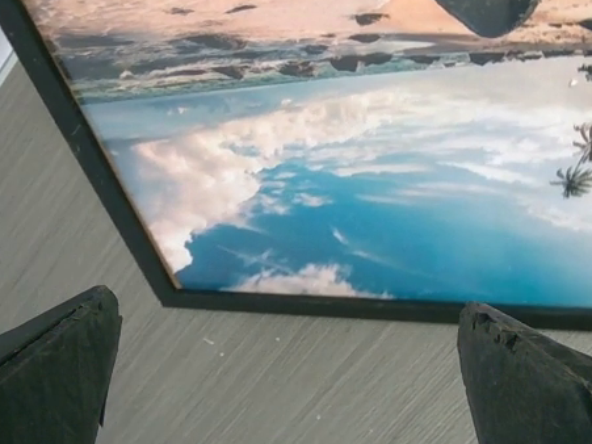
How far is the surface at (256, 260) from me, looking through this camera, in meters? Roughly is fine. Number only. 0.42
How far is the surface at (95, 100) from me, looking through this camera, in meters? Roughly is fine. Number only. 0.36
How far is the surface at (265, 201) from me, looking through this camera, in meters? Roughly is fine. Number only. 0.38
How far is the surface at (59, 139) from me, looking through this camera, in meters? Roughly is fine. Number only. 0.59
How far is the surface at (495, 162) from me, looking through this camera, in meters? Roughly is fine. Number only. 0.32
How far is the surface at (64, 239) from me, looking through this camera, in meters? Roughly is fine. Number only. 0.58
